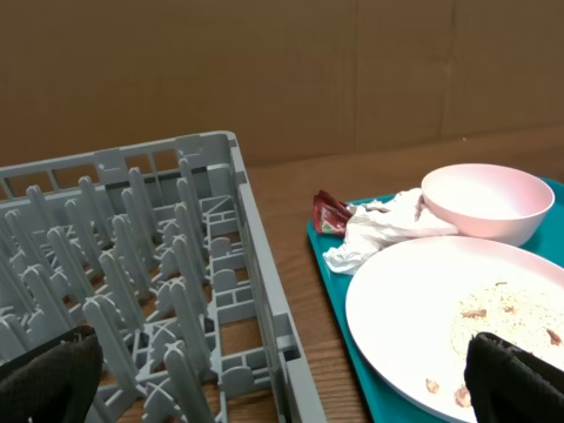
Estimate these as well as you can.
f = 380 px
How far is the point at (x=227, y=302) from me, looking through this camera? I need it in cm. Somewhere near 33.3 centimeters.
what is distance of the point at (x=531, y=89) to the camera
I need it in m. I'd say 0.605 meters.
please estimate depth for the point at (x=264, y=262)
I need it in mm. About 232 millimeters from the camera.
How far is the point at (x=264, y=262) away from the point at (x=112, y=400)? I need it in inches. Estimated: 5.8 inches.
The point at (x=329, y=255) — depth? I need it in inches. 14.4 inches or so.
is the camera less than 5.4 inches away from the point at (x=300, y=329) no
